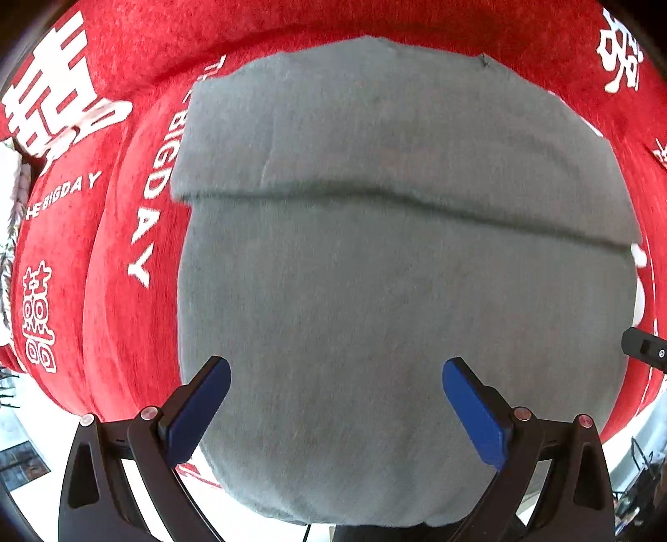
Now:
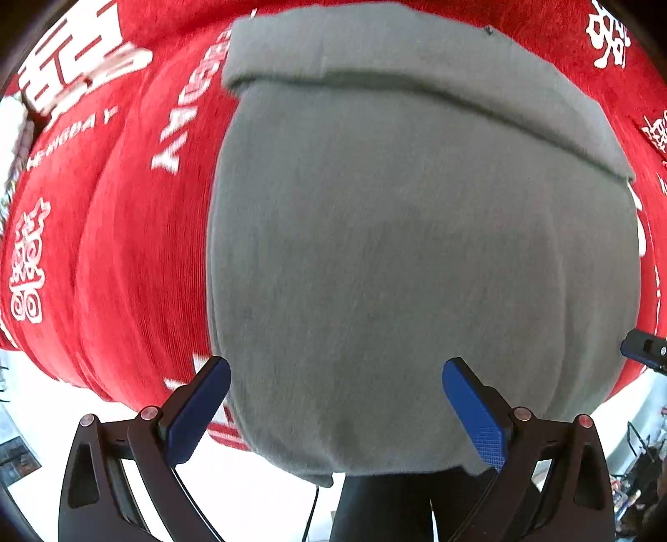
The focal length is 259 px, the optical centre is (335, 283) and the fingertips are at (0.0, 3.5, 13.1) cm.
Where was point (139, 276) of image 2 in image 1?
[134, 373]
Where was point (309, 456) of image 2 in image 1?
[280, 510]
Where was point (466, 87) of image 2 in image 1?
[434, 186]
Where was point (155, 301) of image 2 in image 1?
[149, 395]
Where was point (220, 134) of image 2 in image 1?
[179, 251]
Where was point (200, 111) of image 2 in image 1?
[162, 216]
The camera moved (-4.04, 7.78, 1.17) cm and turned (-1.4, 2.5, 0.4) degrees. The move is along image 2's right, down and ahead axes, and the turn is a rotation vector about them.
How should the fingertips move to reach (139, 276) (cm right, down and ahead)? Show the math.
In image 1: (134, 373)
Lens distortion: too large to triangulate
Depth by eye ≈ 14.1 cm
Right of the camera ≈ -13.5 cm
Down from the camera ≈ -0.5 cm
Offset = (right, down, depth) - fingertips = (-13.5, -0.5, 14.1) - (0.0, 3.5, 13.1) = (-13.5, -4.0, 1.0) cm
Between the fingers? no
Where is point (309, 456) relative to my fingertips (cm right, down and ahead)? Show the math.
In image 1: (280, 510)
Lens distortion: too large to triangulate
Depth by eye ≈ 14.6 cm
Right of the camera ≈ -1.7 cm
Down from the camera ≈ 11.6 cm
Offset = (right, down, depth) - fingertips = (-1.7, 11.6, 14.6) - (0.0, 3.5, 13.1) = (-1.7, 8.1, 1.5) cm
Between the fingers? no
